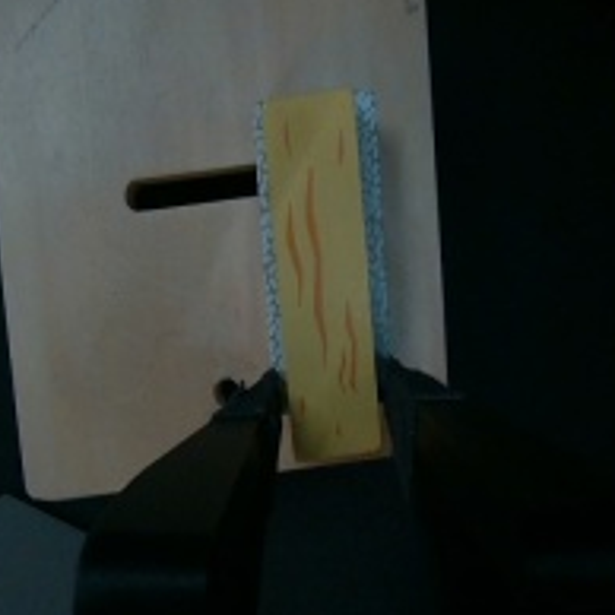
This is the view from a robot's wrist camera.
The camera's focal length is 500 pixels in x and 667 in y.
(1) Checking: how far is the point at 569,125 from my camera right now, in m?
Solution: Close to 0.290 m.
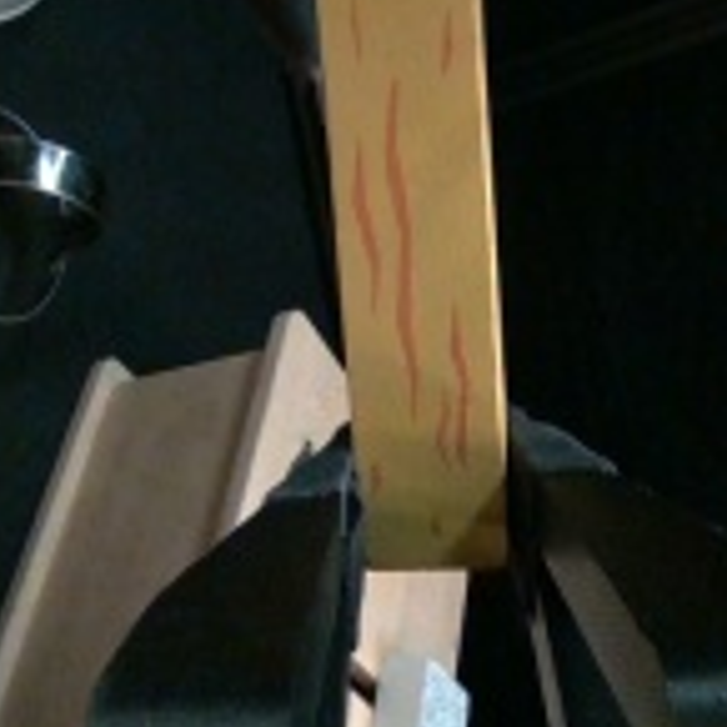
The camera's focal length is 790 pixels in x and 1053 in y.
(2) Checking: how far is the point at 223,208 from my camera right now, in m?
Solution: Close to 0.394 m.
